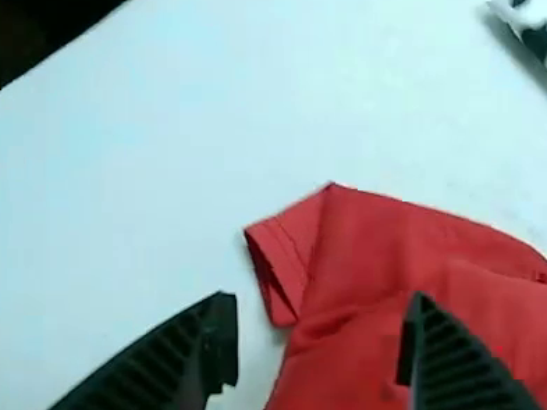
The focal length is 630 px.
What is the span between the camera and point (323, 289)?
0.332 meters

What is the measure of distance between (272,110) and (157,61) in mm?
91

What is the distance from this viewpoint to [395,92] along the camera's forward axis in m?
0.374

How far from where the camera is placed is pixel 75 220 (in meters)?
0.396

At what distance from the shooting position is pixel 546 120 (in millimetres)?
348

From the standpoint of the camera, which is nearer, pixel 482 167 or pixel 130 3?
pixel 482 167

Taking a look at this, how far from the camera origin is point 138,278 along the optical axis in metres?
0.371

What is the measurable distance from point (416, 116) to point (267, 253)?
4.63 inches

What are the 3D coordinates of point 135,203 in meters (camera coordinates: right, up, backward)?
(-0.085, 0.001, -0.389)

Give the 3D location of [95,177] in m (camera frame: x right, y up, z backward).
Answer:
(-0.114, 0.018, -0.403)

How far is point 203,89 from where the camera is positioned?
0.406 metres

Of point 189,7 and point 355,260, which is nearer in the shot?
point 355,260

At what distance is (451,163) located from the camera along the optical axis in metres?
0.352

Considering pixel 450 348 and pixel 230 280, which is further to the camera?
pixel 230 280

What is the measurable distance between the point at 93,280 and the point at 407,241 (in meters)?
0.187

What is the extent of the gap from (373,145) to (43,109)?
0.227m

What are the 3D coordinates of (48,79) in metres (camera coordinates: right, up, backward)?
(-0.157, 0.087, -0.440)

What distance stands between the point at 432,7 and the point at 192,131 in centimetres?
16.4

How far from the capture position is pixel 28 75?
446 millimetres

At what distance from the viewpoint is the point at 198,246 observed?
369 millimetres

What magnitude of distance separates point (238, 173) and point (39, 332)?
0.153 metres

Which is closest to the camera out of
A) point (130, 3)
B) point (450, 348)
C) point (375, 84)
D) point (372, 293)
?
point (450, 348)

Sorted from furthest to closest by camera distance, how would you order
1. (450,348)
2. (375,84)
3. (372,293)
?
(375,84) > (372,293) > (450,348)
